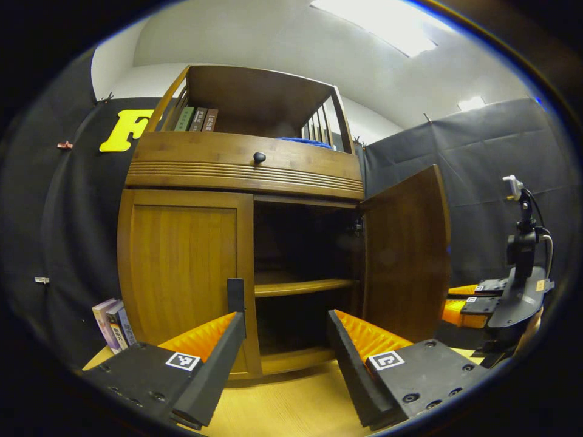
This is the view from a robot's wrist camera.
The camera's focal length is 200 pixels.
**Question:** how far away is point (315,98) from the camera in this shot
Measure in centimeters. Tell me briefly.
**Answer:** The camera is 70.1 cm from point (315,98).

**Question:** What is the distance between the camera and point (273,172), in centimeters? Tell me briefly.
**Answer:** I'd say 41.5 cm.

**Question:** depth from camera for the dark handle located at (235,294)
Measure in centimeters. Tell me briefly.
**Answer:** 31.3 cm or so.

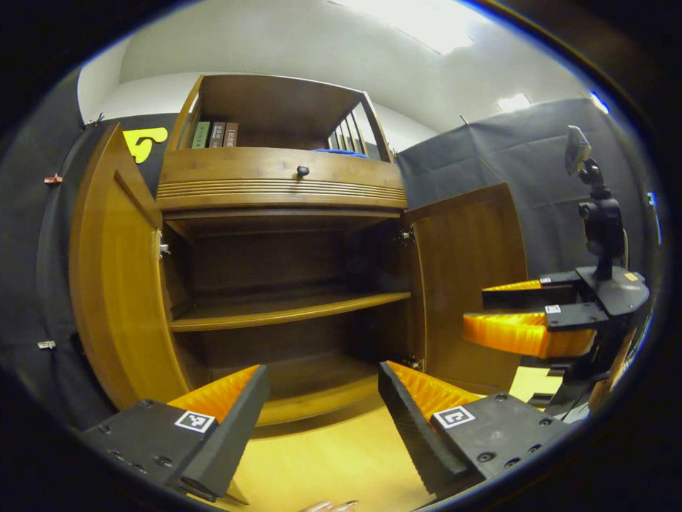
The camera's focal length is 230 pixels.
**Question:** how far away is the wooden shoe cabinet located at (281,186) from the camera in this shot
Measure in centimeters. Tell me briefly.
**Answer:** The camera is 42.4 cm from the wooden shoe cabinet located at (281,186).

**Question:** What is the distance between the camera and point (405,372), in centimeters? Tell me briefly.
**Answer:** I'd say 11.7 cm.

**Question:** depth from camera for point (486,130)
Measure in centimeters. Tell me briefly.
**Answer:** 91.7 cm or so.

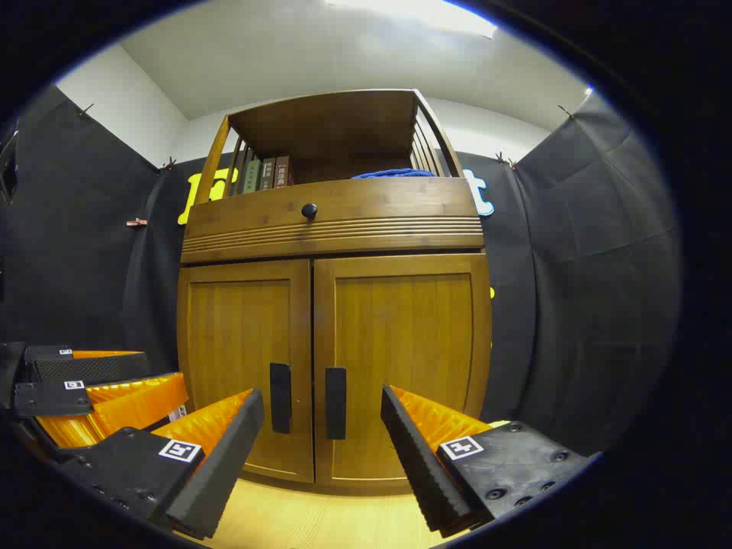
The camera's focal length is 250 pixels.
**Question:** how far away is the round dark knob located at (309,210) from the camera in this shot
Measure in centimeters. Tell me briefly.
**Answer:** The camera is 36.8 cm from the round dark knob located at (309,210).

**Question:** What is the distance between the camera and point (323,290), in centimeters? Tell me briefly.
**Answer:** I'd say 35.8 cm.

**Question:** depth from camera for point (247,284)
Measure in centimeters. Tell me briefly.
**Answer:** 36.6 cm or so.

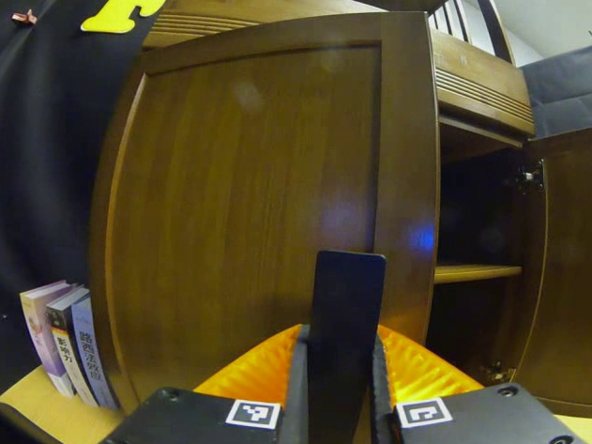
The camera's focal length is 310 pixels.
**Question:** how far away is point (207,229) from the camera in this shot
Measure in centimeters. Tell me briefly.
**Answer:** The camera is 19.2 cm from point (207,229).

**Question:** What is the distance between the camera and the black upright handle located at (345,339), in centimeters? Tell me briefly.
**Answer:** I'd say 11.9 cm.

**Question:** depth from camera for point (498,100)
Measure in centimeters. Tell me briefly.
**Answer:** 33.5 cm or so.

